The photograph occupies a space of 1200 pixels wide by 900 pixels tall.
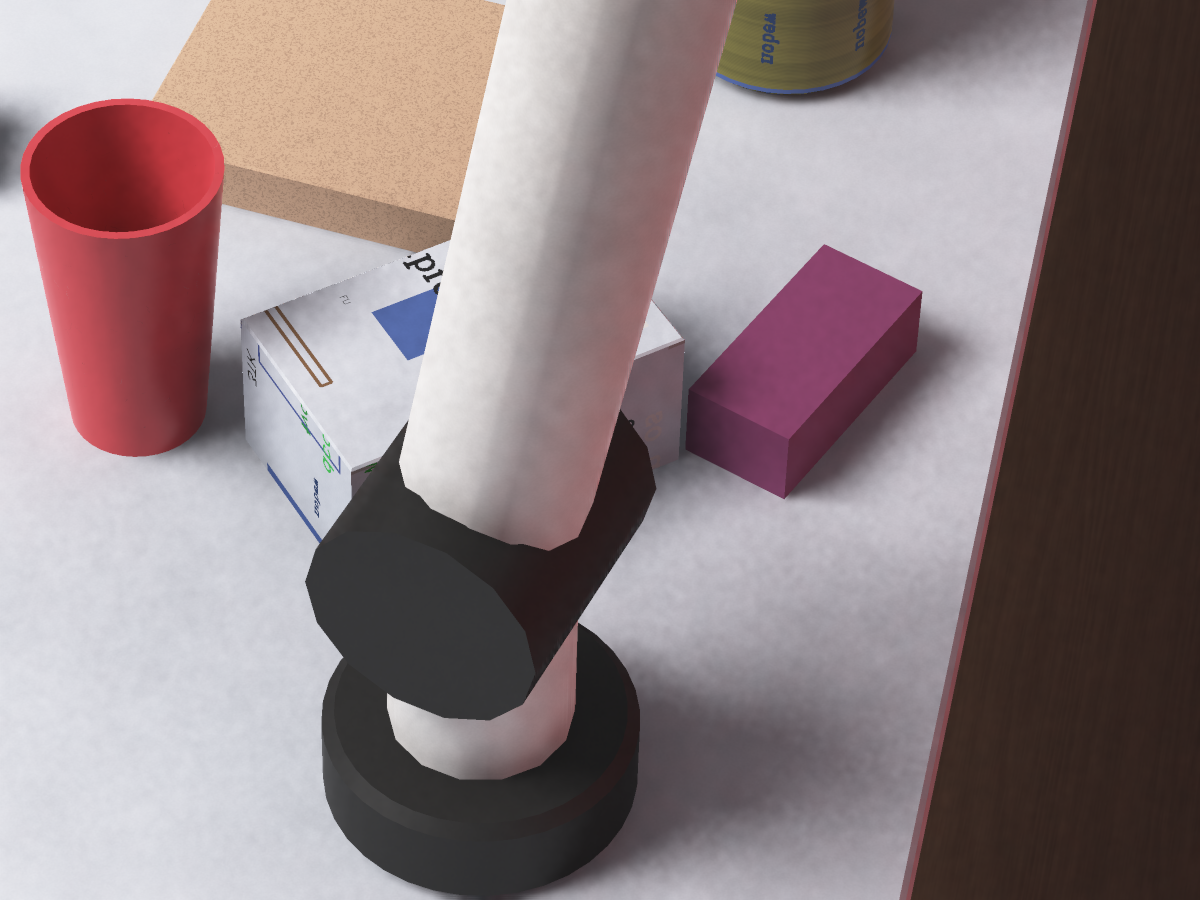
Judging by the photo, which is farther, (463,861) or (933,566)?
(933,566)

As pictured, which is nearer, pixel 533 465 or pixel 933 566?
pixel 533 465

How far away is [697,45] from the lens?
122.0cm

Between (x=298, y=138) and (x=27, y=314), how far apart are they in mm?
116

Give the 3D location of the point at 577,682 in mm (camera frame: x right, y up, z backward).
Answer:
(-7, -73, -1485)

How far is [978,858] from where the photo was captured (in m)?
2.387

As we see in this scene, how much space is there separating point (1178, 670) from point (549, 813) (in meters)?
1.075

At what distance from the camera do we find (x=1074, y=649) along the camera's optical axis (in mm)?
2484

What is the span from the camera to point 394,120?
1.679 m

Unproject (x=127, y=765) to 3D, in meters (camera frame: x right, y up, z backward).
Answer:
(-0.151, -0.101, -1.503)

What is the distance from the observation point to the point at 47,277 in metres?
1.542

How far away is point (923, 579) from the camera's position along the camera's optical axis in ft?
5.135

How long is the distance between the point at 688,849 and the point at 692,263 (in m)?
0.263

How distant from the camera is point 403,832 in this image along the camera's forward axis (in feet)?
4.762

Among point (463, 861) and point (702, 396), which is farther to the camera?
point (702, 396)

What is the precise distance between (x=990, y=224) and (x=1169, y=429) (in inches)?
36.73

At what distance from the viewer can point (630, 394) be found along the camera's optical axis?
5.121 ft
